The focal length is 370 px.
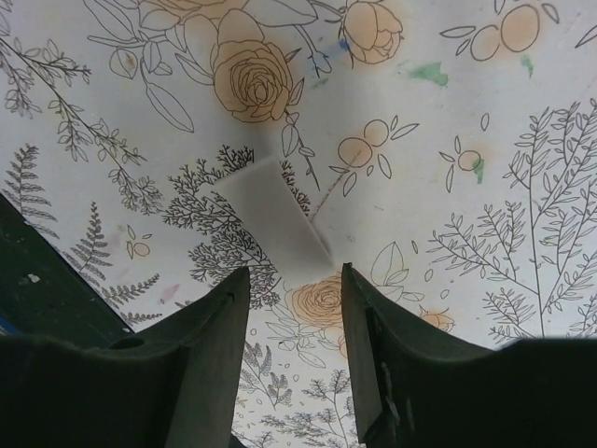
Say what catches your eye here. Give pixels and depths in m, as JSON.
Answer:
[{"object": "small flat white plate", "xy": [275, 219], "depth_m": 0.151}]

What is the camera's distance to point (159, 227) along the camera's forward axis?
15.5 cm

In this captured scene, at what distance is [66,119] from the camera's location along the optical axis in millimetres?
128

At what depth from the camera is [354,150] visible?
132 mm

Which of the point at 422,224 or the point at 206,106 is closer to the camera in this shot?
the point at 206,106

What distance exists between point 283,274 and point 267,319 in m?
0.033

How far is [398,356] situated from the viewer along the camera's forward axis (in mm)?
66

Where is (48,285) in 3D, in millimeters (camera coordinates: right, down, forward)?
(-124, 28, 181)

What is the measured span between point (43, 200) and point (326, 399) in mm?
190

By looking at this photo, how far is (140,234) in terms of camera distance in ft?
0.517

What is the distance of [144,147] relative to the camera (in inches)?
5.25

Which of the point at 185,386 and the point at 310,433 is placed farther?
the point at 310,433

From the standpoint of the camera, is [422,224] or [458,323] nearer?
[422,224]

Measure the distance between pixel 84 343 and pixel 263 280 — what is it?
120mm

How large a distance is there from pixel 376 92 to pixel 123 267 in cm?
13.3

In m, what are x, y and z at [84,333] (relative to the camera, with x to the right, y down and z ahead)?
(-0.120, 0.059, 0.203)

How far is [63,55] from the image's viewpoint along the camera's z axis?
116 mm

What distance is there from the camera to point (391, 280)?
169mm
